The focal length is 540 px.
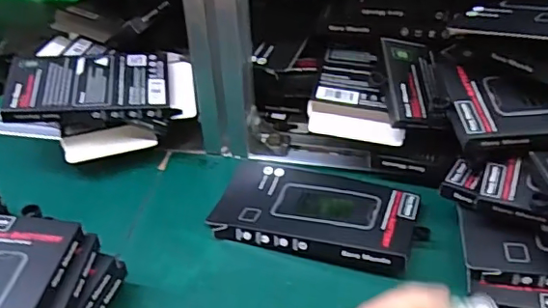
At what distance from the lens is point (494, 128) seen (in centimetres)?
36.1

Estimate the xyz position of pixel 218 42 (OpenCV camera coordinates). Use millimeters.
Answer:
(-42, -83, 408)

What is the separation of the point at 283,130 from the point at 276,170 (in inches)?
2.30

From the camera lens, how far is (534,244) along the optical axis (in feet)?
1.167

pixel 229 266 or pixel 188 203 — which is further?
pixel 188 203

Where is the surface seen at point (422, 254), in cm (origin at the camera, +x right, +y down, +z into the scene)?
(10.6, 7.2, 39.1)

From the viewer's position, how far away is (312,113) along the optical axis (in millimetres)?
433

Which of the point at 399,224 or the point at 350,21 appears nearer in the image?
the point at 399,224

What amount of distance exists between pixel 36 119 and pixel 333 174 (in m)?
0.243

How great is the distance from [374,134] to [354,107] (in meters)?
0.027

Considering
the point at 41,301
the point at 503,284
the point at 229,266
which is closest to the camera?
the point at 41,301

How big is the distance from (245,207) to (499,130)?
189 millimetres

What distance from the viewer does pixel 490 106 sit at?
1.232ft

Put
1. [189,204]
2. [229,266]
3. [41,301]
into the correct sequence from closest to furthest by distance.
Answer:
[41,301] → [229,266] → [189,204]

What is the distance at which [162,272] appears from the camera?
1.257 ft

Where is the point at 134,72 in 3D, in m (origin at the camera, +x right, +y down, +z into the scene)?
(-0.120, -0.070, 0.469)

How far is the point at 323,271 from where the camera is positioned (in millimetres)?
374

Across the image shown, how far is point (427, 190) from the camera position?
1.409 feet

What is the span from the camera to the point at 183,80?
0.493 metres

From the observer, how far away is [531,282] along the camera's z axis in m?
0.345

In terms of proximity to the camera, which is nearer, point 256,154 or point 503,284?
point 503,284

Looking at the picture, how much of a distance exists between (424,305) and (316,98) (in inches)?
9.14

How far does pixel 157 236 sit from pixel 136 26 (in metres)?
0.185
